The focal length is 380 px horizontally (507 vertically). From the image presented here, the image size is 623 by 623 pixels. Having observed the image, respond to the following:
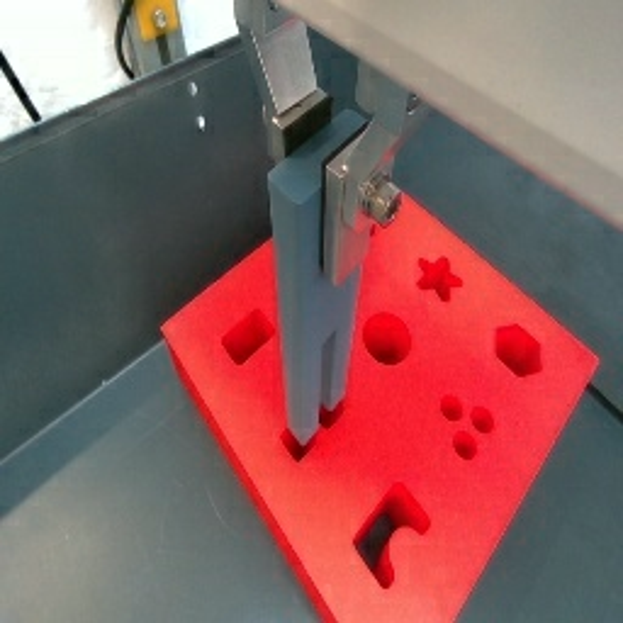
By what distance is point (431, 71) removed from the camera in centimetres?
7.4

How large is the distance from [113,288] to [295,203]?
0.737ft

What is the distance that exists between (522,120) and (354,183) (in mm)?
56

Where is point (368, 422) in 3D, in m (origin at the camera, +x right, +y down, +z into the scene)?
(0.042, 0.054, 0.247)

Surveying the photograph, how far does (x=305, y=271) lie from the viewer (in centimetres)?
14.2

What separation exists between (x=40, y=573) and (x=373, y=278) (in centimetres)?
27.9

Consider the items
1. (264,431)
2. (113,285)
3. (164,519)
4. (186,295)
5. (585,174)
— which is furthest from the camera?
(186,295)

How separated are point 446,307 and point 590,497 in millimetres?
145

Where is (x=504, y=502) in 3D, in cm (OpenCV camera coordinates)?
(11.9, 8.5, 22.4)

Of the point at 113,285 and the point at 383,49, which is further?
the point at 113,285

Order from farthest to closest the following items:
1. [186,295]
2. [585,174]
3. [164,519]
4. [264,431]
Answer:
[186,295]
[164,519]
[264,431]
[585,174]

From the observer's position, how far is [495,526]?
217 millimetres

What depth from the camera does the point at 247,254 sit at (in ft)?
1.211

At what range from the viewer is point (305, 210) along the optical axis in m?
0.124

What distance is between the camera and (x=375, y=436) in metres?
0.242

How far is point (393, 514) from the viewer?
251 mm

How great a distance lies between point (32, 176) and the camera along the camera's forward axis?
0.775 feet

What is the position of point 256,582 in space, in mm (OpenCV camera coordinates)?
(-31, 133, 247)

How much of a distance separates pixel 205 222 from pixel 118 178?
77mm

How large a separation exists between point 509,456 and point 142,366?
0.282 m

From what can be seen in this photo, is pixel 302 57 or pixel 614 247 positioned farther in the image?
pixel 614 247

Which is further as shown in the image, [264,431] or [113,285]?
[113,285]

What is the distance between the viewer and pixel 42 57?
292 mm
